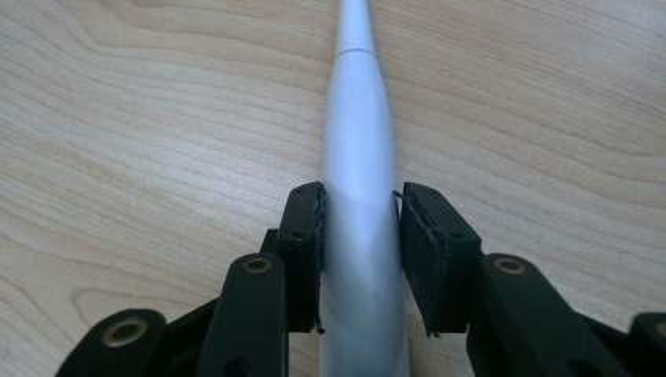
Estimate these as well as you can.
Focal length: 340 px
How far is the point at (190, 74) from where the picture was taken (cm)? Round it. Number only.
14
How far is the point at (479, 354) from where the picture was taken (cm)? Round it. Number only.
7
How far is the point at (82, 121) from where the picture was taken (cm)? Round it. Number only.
14
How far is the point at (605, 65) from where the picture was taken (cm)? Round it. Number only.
13
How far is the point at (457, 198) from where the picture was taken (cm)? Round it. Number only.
12
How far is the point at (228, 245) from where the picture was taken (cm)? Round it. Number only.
12
